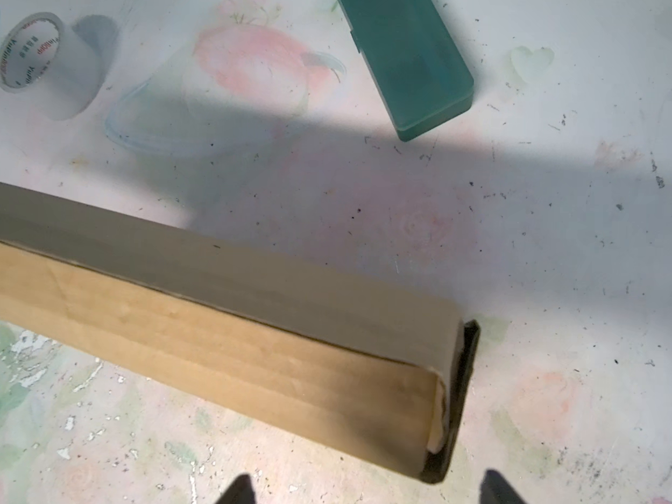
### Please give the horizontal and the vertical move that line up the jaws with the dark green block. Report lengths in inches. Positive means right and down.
1.5, -4.9

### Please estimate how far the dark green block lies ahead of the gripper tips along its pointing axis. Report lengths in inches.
12.1

